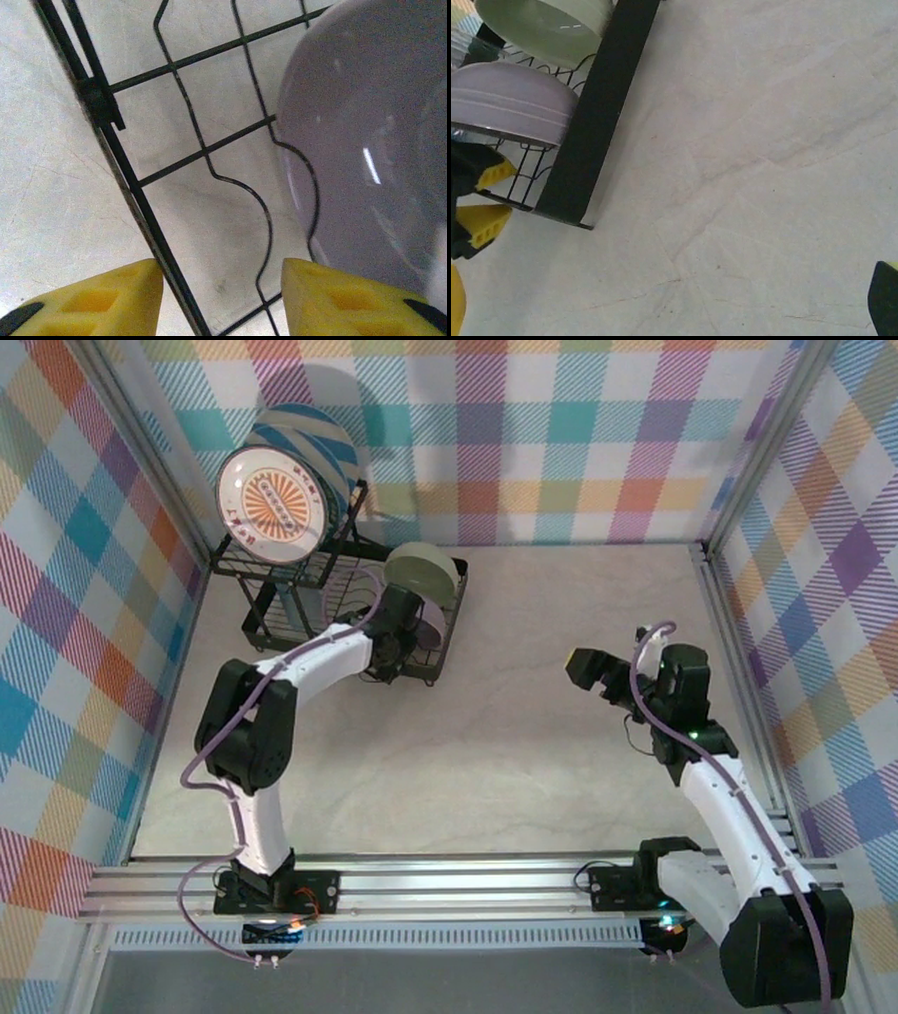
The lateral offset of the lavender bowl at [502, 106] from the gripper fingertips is 13.7 cm to the left.
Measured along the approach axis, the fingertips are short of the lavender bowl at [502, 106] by 25.6 cm.
